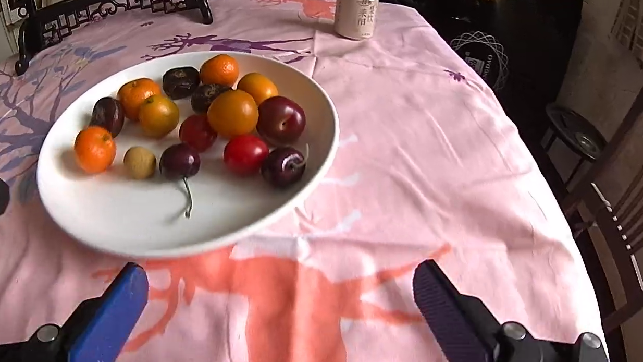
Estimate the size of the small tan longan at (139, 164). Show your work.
Real span ≈ 2.6 cm
Edge pixels: (139, 146), (139, 180)
Apparent span = 180 - 146 = 34 px
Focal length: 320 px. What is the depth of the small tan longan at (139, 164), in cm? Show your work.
Distance = focal length · real span / apparent span = 320 · 2.6 / 34 = 24.5 cm
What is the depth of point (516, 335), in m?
0.06
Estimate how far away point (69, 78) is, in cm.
37.5
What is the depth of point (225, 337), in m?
0.16
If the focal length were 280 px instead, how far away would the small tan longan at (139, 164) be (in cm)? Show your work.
Distance = focal length · real span / apparent span = 280 · 2.6 / 34 = 21.4 cm
